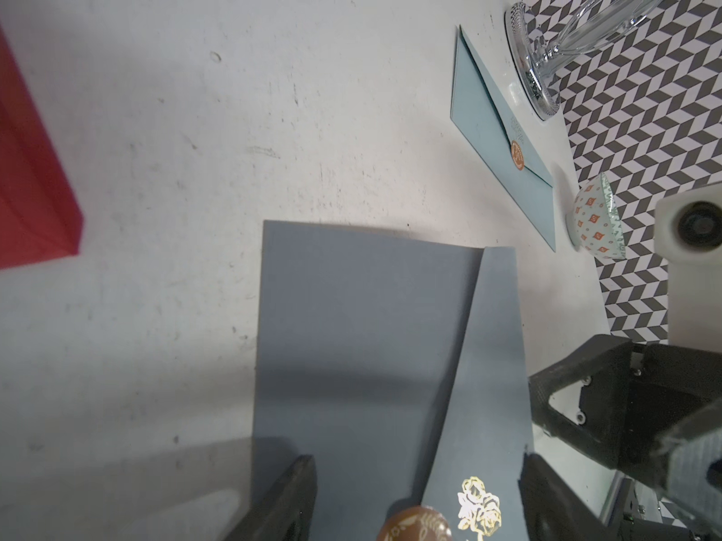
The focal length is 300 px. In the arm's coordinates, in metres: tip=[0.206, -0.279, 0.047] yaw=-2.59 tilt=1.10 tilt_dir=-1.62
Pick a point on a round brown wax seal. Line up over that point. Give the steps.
Round brown wax seal: at (412, 525)
Where the gripper would land: (351, 454)
Error right in the picture ≈ 0.011 m
Error up in the picture ≈ -0.020 m
Picture right, in the arm's axes = (cos(yaw), sin(yaw)) = (cos(-2.59), sin(-2.59)) = (-0.852, -0.524)
Picture up, in the arm's axes = (-sin(yaw), cos(yaw)) = (0.524, -0.852)
Move = error right · picture right + error up · picture up = 0.011 · (-0.852, -0.524) + (-0.020) · (0.524, -0.852) = (-0.020, 0.011) m
New position = tip + move = (0.206, -0.279) + (-0.020, 0.011) = (0.186, -0.268) m
Distance to move = √((-0.020)² + 0.011²) = 0.023 m
Already lined up (within 0.02 m)? 0.023 ≥ 0.02, so no
